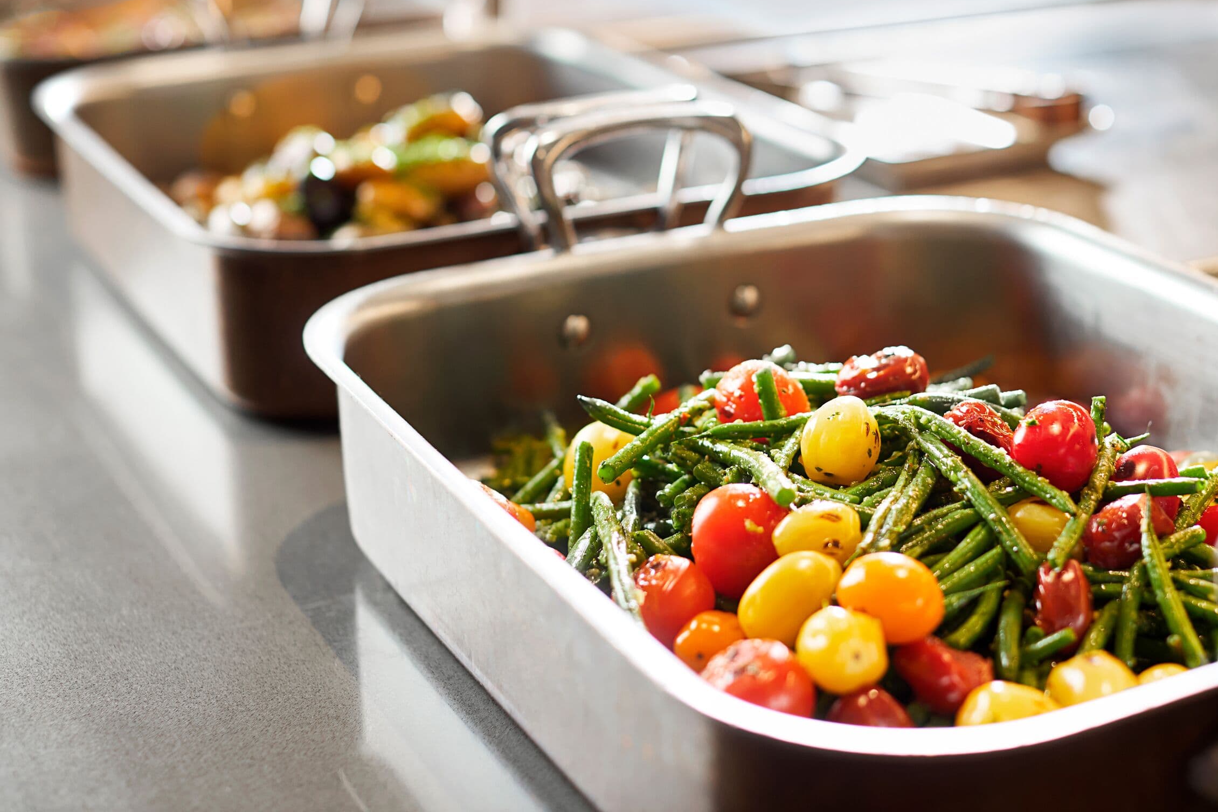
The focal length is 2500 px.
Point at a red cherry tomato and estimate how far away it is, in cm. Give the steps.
Position in the image: (762, 676)
Edge pixels: (711, 659), (812, 694)
Apparent span = sqrt((812 - 711)^2 + (694 - 659)^2) = 107 px
Real span ≈ 2.8 cm
Depth = focal length * real span / apparent span = 2500 * 2.8 / 107 = 65.4 cm
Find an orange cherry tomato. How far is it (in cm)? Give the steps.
Position in the image: (893, 595)
Edge pixels: (846, 569), (941, 621)
Apparent span = sqrt((941 - 846)^2 + (621 - 569)^2) = 108 px
Real span ≈ 2.9 cm
Depth = focal length * real span / apparent span = 2500 * 2.9 / 108 = 67.1 cm
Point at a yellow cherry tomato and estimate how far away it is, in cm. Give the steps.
Position in the image: (1003, 703)
Edge pixels: (960, 708), (1060, 705)
Apparent span = sqrt((1060 - 960)^2 + (708 - 705)^2) = 100 px
Real span ≈ 2.6 cm
Depth = focal length * real span / apparent span = 2500 * 2.6 / 100 = 65.0 cm
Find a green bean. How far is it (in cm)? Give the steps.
Position in the image: (1168, 590)
Edge pixels: (1143, 496), (1196, 666)
Apparent span = sqrt((1196 - 1143)^2 + (666 - 496)^2) = 178 px
Real span ≈ 5.0 cm
Depth = focal length * real span / apparent span = 2500 * 5.0 / 178 = 70.2 cm
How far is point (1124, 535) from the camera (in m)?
0.72
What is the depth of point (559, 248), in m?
0.93
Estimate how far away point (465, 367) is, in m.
0.91
